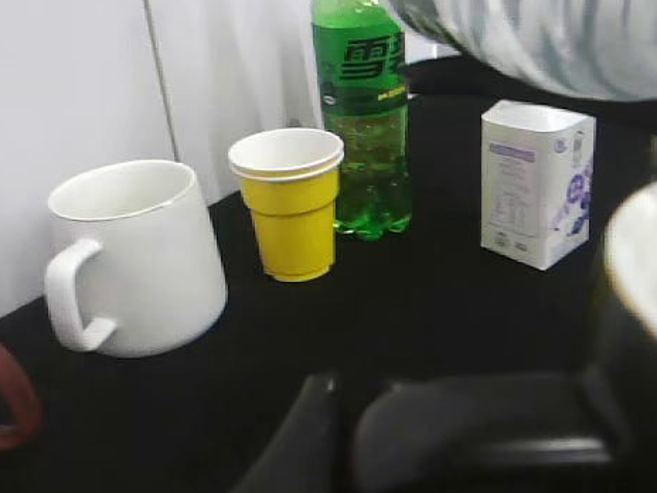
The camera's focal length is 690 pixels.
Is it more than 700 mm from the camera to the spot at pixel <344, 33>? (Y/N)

N

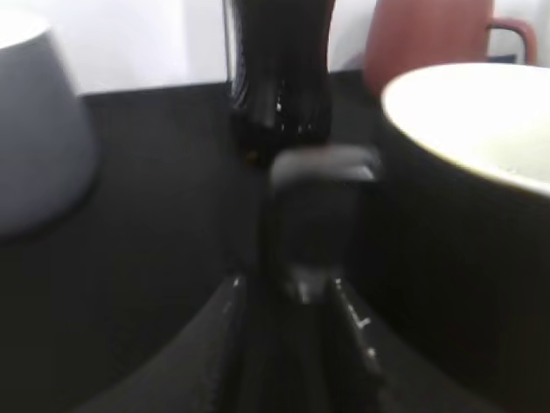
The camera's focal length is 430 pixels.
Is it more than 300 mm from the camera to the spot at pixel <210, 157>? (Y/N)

N

